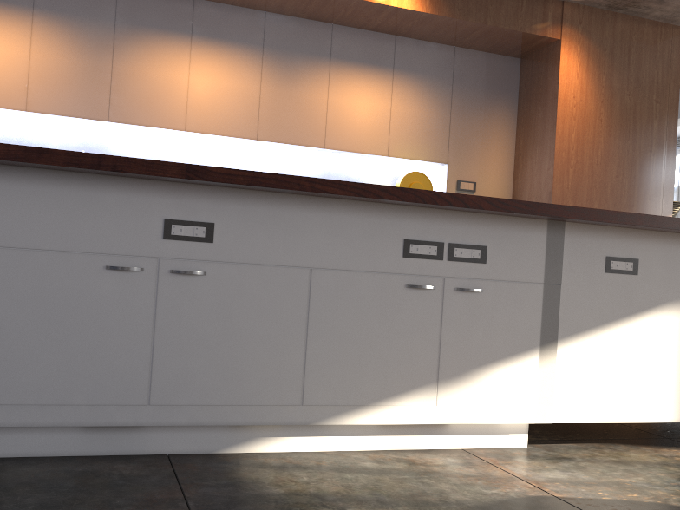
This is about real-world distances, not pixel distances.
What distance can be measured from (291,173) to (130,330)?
3.28 meters

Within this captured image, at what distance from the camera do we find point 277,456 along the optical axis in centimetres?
266

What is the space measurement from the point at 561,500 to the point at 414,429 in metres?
0.71

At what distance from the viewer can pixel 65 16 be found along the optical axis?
4983mm

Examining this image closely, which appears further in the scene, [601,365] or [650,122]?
[650,122]

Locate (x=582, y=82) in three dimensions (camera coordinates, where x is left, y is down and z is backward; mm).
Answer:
(-1756, -1248, -5512)

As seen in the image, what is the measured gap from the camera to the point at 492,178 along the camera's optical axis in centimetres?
591

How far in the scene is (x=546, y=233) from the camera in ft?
9.83

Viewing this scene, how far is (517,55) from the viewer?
591 cm

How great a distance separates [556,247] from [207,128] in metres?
2.96

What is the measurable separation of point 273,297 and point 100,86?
298 cm

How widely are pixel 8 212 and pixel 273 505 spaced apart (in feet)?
3.97

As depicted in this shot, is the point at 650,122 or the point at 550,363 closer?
the point at 550,363

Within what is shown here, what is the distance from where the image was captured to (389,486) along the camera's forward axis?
2.35 metres

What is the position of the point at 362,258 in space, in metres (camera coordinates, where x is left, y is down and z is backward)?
(-0.08, 0.01, -2.76)

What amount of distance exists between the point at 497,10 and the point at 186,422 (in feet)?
12.8

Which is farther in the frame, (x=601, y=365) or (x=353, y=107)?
(x=353, y=107)

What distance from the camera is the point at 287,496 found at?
2184 mm

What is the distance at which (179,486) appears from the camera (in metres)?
2.24

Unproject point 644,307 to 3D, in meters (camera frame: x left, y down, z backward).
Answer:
(-1.27, 0.22, -3.14)

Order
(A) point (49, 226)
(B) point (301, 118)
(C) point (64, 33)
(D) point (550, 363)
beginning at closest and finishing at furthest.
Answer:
(A) point (49, 226) → (D) point (550, 363) → (C) point (64, 33) → (B) point (301, 118)

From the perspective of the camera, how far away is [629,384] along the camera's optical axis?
3114 mm

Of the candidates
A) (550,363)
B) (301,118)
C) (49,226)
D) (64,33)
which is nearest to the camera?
(49,226)
